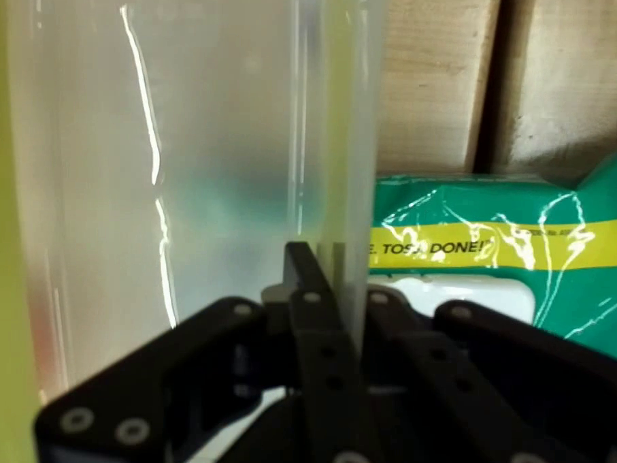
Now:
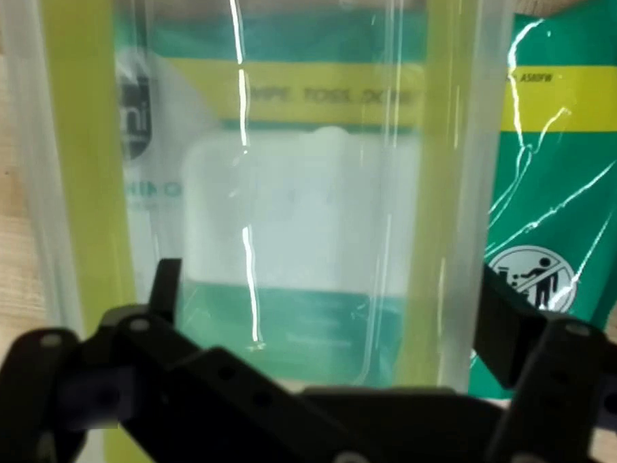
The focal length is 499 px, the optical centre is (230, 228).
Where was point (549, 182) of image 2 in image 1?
[585, 304]
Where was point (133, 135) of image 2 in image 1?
moved
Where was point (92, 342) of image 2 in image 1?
on the gripper
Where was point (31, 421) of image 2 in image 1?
on the gripper
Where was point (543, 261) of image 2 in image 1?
hidden
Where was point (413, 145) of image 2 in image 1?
[470, 281]
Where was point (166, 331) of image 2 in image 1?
on the gripper
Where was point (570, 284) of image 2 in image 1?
hidden
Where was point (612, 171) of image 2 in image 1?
out of view
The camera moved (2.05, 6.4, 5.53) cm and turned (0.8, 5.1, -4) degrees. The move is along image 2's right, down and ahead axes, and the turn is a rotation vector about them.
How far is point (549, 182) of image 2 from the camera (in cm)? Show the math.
Same point in image 1: (585, 304)
Lens distortion: small
Without the rotation = (585, 304) rotated by (-0.8, -5.1, 4) degrees = (517, 329)
Shift in y = 329 - 182 = 147 px
Pixels from centre = 329 - 228 = 101 px
Depth = (focal length × move down - pixels from centre × move ahead) / shift = (499 × 6.4 - 101 × 5.53) / 147 = (3193.6 - 558.53) / 147 = 2635.07 / 147 = 17.9 cm
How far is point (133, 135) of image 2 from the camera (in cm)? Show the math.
Same point in image 1: it moved, so can't triangulate
Depth by eye ≈ 19.0 cm
